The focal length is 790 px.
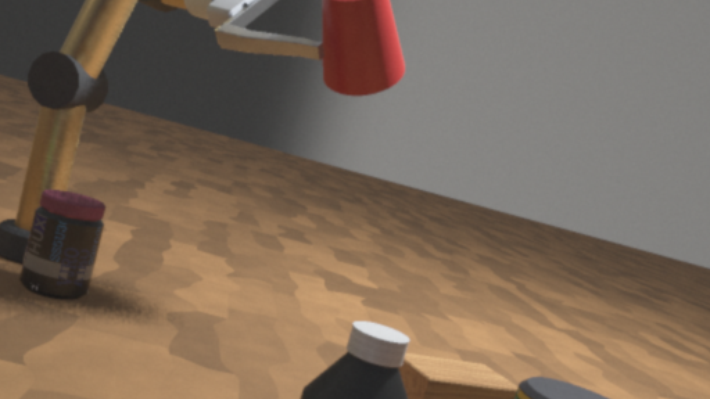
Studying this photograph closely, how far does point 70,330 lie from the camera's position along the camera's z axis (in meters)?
0.667

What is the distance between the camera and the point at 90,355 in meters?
0.624

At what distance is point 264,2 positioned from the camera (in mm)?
849

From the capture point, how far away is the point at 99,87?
85.0 centimetres

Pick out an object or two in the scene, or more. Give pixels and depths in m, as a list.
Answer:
- cup [359, 35]: 0.753 m
- jar [63, 245]: 0.729 m

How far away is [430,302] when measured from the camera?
4.228ft

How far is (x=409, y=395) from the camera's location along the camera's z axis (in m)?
0.590

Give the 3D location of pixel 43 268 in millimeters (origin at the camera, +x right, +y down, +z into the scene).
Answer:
(-296, 65, 729)

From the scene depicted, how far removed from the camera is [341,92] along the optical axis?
0.794 m

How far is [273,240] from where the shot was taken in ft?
4.797

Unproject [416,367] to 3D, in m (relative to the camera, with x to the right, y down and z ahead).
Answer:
(0.046, 0.127, 0.592)
